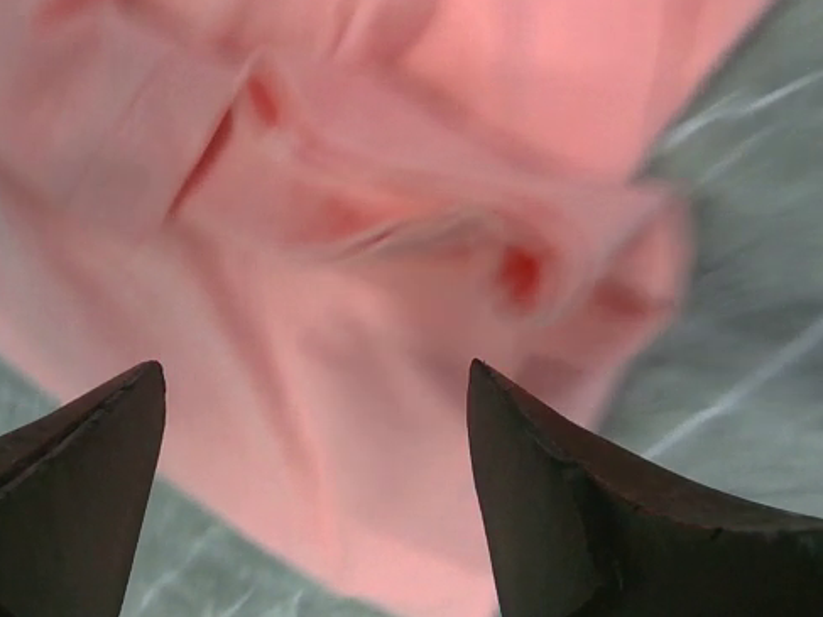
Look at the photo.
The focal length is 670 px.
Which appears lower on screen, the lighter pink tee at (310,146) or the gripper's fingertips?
the gripper's fingertips
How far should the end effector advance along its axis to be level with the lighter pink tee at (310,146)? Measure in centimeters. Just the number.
5.3
